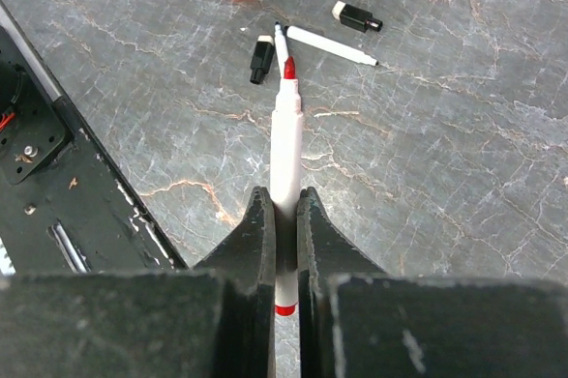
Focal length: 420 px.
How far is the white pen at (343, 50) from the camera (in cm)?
34.1
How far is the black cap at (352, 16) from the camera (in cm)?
33.1
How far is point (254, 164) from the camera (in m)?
0.319
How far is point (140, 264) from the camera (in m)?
0.320
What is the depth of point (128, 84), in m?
0.380
